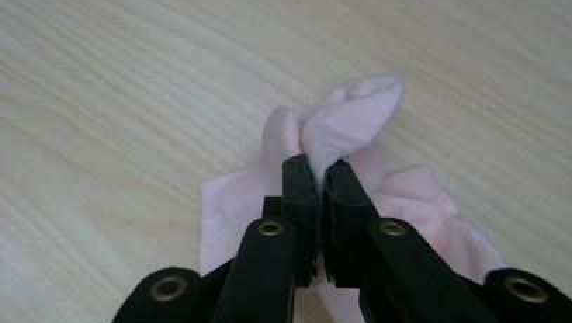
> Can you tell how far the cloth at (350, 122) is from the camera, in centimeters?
11.7
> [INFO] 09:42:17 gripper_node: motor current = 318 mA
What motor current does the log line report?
The log line reports a motor current of 318 mA.
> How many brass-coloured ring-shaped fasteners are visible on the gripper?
There are four brass-coloured rings on the gripper.
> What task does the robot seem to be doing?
Picking up a pink cloth
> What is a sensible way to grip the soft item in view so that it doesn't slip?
Pinch a bunched fold firmly
